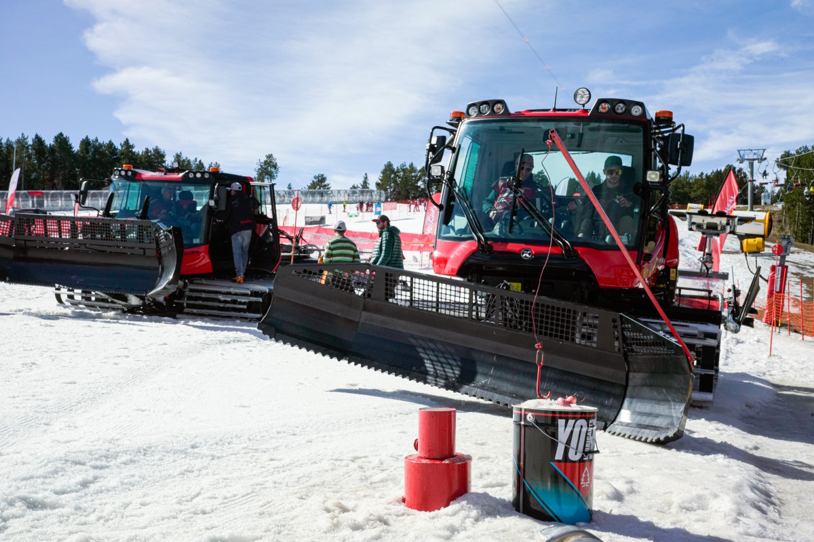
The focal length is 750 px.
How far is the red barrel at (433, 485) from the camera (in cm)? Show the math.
Edge pixels: (404, 482), (470, 482)
Real span ≈ 32.9 cm
Span in pixels = 470 - 404 = 66 px
Distance from the camera = focal length * real span / span in pixels = 750 * 32.9 / 66 = 373.9 cm
